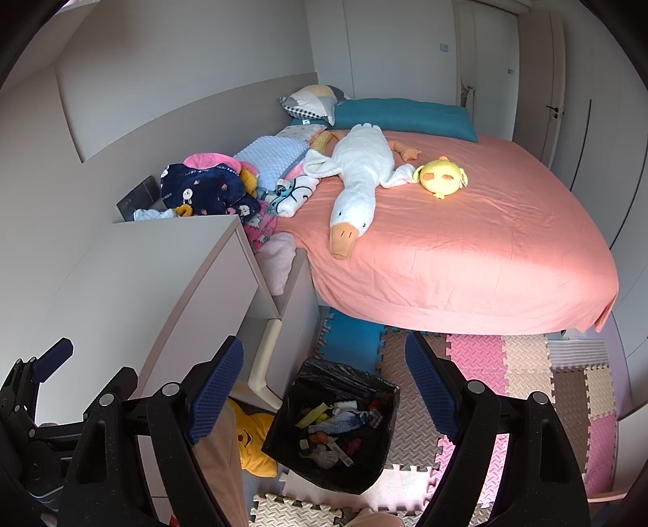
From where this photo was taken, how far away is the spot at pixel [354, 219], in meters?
That's 0.734m.

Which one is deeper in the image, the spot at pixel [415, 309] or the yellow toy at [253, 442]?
That would be the spot at pixel [415, 309].

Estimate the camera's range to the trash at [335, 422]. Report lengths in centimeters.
The depth is 75.1cm.

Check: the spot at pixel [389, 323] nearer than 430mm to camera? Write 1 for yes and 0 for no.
0

